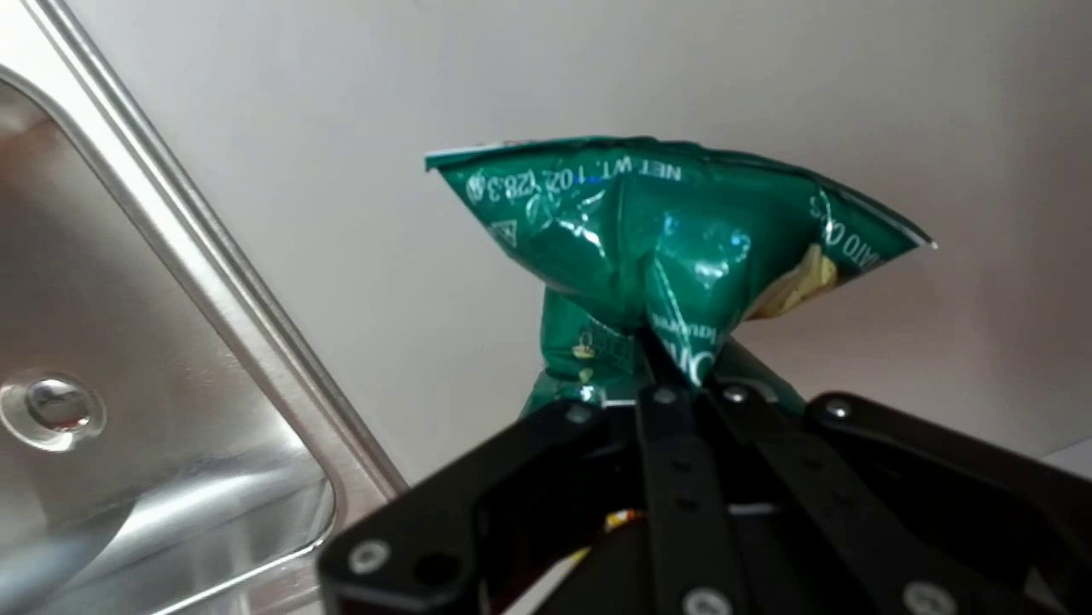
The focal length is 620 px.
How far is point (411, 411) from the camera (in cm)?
33.7
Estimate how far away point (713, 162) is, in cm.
13.6
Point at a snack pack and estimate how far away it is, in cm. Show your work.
Position in the image: (680, 237)
Edge pixels: (673, 142), (695, 384)
Span in the image = √((695 − 673)² + (384 − 142)²) = 243 px
Actual span ≈ 5.3 cm
Distance from the camera = focal length × actual span ÷ span in the image = 620 × 5.3 ÷ 243 = 13.5 cm
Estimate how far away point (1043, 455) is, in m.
0.39
